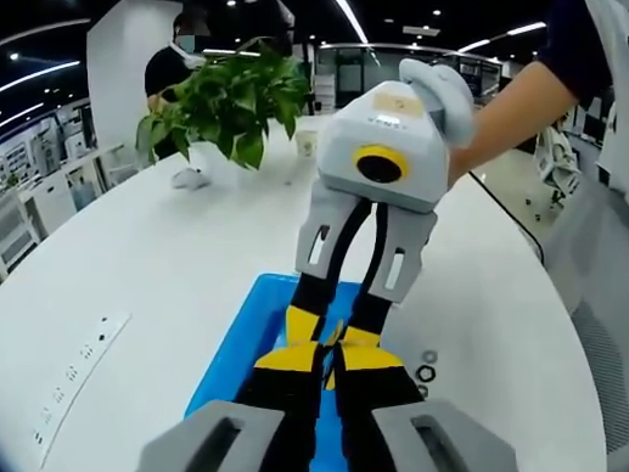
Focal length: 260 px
What's the spatial distance between the spot at [377, 187] and the spot at [500, 385] in mm? A rough figure will do. Answer in a sentence. Answer: In the real scene, the spot at [377, 187] and the spot at [500, 385] are separated by 220 mm, point to point.
Depth order question: does the potted plant at pixel [229, 102] come after the container at pixel [246, 353] going away from the camera? Reply YES or NO. Answer: YES
Can you measure the container at pixel [246, 353] to the spot at [291, 192] in mm? A rough figure will do. Answer in a sentence. Answer: The distance separating the container at pixel [246, 353] and the spot at [291, 192] is roughly 387 mm.
From this vantage point, how far off is the spot at [169, 213] in mm? A rough figure will do. Answer in a sentence. Answer: The camera sees the spot at [169, 213] at a depth of 503 mm.
Estimate the depth separation of the spot at [245, 251] relative to the spot at [377, 187]. Report lengths in mm. A rough figure will do. Answer in a sentence. Answer: The distance from the camera to the spot at [245, 251] exceeds that to the spot at [377, 187] by 234 mm.
Tell me how far into the scene the spot at [168, 358] sits, measured from the camera. Report lengths in mm. A rough figure will do. Answer in a sentence. Answer: The estimated depth of the spot at [168, 358] from the camera is 219 mm.
